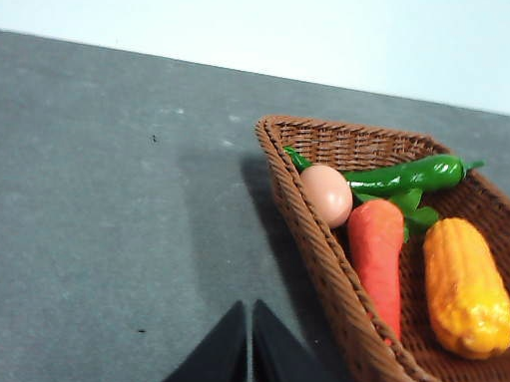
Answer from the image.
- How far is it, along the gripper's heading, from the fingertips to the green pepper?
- 28.8 cm
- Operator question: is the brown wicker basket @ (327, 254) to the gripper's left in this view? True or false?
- False
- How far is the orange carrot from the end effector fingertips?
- 19.5 cm
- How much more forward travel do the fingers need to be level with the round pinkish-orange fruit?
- 22.9 cm
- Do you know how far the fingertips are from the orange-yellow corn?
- 19.8 cm
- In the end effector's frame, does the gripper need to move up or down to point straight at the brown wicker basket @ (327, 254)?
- Down
